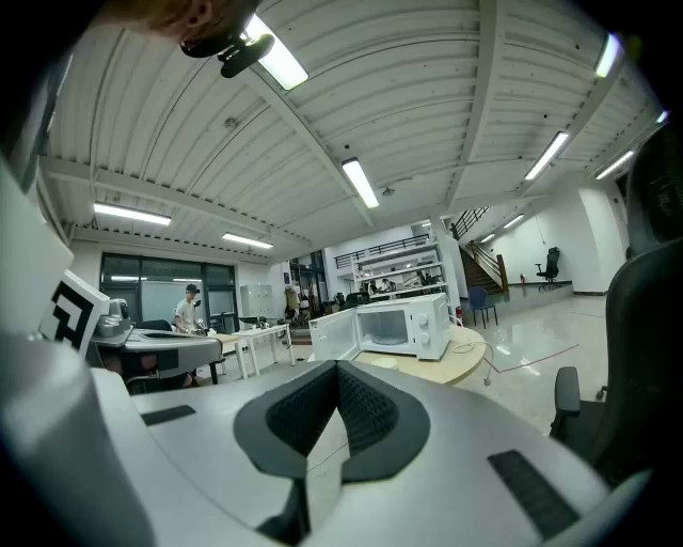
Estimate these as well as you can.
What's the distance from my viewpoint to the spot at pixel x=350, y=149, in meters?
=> About 1.776 meters
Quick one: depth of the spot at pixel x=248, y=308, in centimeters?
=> About 408.4 centimeters
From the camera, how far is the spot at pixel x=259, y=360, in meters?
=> About 3.124 meters
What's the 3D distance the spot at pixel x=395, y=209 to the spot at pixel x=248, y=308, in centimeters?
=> About 457.9 centimeters
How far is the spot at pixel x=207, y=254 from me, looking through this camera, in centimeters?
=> About 350.3 centimeters
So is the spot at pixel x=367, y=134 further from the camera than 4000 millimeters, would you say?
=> No
